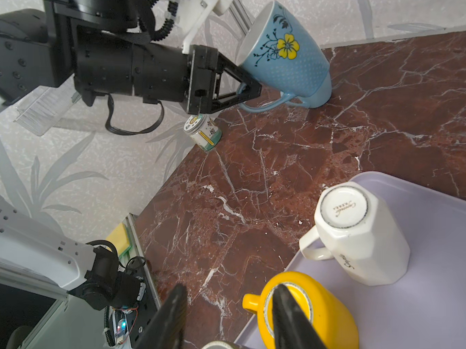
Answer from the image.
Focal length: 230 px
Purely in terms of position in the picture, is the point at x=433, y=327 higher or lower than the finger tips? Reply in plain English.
In the picture, the point at x=433, y=327 appears lower than the finger tips.

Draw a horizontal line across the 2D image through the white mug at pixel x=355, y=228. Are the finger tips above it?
No.

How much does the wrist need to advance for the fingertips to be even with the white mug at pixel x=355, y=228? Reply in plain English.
Ignoring sideways offset, the white mug at pixel x=355, y=228 is ahead of the fingertips along the tool axis by 4.2 in.

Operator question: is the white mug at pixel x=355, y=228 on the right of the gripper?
yes

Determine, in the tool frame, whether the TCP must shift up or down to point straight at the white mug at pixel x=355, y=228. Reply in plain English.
For pointing at the white mug at pixel x=355, y=228, the required vertical shift in the gripper's frame is down.

